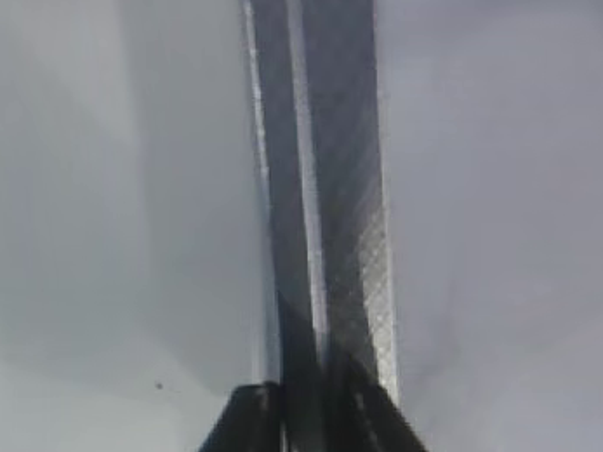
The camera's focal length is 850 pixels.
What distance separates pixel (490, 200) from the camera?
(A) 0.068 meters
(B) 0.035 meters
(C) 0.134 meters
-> C
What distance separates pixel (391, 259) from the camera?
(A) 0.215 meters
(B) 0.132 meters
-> B
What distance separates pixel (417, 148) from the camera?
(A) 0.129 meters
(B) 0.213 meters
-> A
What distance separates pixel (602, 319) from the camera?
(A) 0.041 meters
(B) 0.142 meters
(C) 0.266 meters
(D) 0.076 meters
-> B
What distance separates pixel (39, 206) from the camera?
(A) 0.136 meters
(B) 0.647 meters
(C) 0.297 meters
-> A
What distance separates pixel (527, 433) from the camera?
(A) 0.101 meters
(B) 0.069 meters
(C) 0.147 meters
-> C
